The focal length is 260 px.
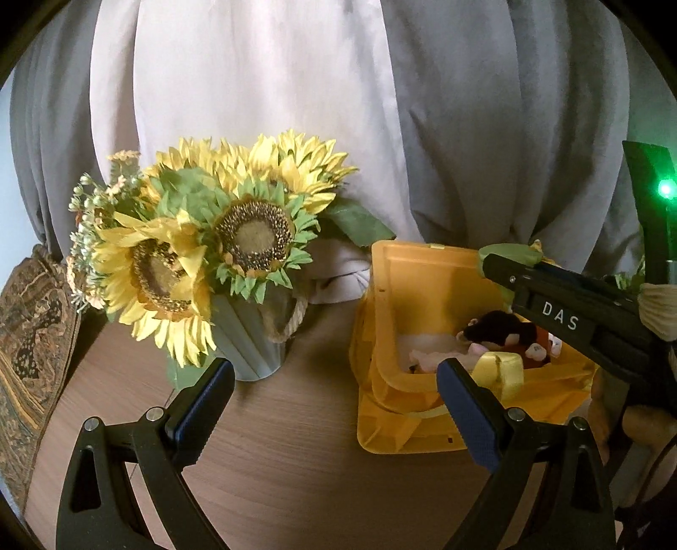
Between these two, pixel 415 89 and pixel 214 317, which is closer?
pixel 214 317

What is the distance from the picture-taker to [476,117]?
0.211 metres

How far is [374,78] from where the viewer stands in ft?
0.767

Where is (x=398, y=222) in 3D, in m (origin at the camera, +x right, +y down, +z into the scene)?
(0.083, -0.085, 0.329)

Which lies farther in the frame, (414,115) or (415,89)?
(414,115)

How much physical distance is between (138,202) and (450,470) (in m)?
0.354

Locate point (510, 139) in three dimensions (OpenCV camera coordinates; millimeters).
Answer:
(196, -165, 207)

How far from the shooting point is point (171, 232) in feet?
0.334

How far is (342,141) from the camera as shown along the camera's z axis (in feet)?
0.843

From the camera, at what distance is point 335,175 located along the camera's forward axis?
22.2cm

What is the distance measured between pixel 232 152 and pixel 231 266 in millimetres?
108

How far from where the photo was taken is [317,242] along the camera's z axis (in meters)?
0.356

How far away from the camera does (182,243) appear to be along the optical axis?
0.346ft

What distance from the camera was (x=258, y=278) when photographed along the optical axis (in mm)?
134

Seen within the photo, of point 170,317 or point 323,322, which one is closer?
point 170,317

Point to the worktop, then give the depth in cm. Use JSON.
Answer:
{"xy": [296, 466], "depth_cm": 21.6}

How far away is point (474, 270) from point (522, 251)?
0.127m

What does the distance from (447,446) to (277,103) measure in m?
0.429
